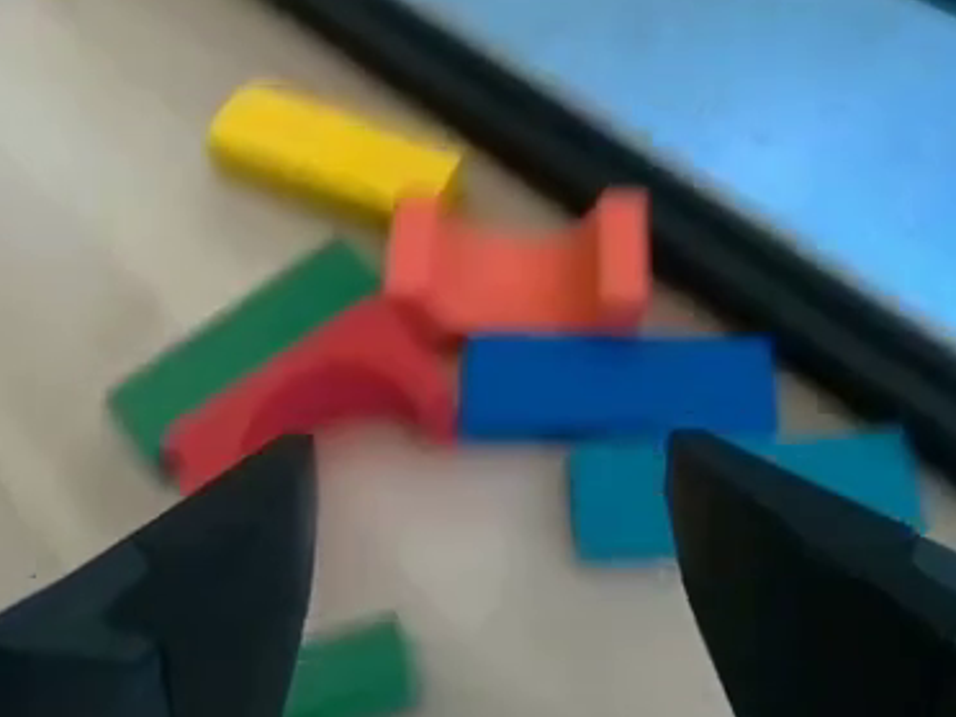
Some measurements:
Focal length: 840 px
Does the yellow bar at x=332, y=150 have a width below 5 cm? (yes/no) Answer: Yes.
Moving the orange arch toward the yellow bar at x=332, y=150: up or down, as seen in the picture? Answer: up
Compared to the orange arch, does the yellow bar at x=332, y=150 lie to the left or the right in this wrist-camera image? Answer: left
